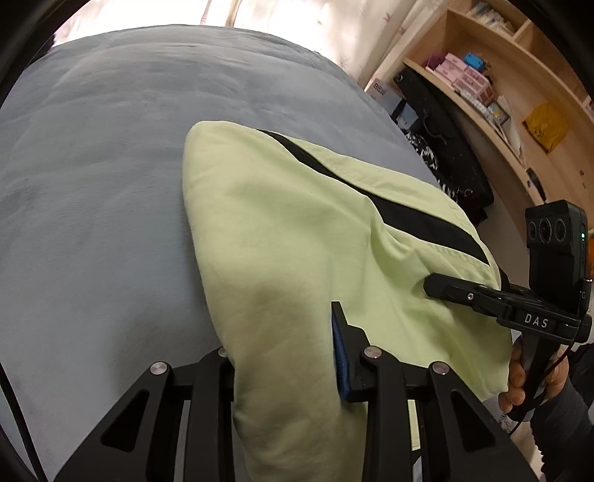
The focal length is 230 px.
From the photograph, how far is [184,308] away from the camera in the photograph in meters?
0.153

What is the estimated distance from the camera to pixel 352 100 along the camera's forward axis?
0.539 m

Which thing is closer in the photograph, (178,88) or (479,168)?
(178,88)

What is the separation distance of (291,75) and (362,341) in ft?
2.012

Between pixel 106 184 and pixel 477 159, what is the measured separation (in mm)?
1167

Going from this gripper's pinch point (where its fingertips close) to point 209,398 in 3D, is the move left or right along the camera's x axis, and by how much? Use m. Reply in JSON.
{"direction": "left", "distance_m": 0.027}

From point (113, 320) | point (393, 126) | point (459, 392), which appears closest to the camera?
point (459, 392)

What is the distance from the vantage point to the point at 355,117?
47.8cm

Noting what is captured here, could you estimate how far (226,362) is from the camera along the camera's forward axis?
79mm

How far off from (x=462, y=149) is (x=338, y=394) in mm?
1012

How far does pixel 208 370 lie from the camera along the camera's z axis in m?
0.071

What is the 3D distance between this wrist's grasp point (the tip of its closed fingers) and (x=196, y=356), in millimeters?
83

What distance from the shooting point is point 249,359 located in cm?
7.7

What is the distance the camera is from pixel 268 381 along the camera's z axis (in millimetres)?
74

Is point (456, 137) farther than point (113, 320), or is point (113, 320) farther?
point (456, 137)

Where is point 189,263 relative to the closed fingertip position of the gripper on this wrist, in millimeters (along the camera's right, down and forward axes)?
(-86, -25, 40)

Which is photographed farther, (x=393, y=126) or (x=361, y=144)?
(x=393, y=126)

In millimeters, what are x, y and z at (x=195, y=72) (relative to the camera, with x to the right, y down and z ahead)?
(-193, -346, 310)

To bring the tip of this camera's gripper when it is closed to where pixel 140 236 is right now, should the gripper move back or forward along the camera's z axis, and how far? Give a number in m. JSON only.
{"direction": "forward", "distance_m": 0.027}

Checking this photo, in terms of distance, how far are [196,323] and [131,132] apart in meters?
0.240

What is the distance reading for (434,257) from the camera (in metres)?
0.152

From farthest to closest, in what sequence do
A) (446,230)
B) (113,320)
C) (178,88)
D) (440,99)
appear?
(440,99) > (178,88) > (446,230) > (113,320)

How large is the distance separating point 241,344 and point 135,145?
0.250 meters

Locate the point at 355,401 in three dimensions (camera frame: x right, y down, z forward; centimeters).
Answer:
(2.2, 5.5, 6.9)

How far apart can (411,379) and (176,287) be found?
0.162 meters

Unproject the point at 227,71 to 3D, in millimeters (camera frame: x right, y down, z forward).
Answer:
(-142, -374, 352)

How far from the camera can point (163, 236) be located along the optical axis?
16.8cm
